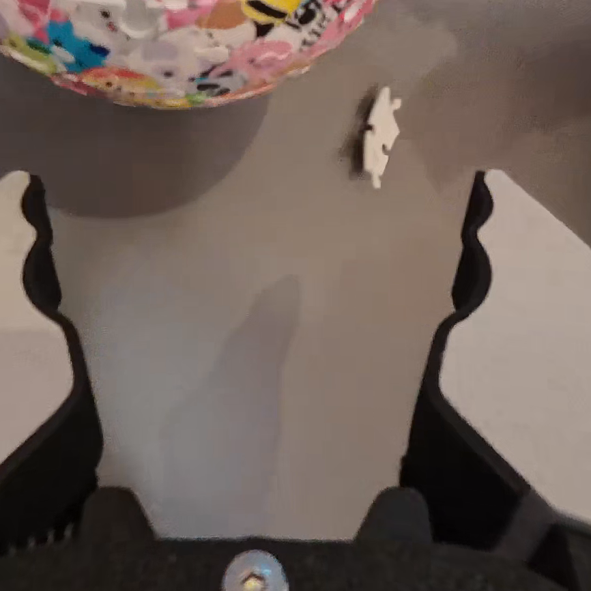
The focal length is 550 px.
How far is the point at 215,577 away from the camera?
0.178ft

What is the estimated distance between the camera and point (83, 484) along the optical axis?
79mm

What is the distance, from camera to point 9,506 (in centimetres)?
6.6

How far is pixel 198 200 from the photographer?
0.208m

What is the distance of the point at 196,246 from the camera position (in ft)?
0.694

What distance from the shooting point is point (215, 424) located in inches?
9.16

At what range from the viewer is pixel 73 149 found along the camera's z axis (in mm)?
179

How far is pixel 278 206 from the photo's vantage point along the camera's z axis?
0.228m

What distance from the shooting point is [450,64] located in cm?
26.7
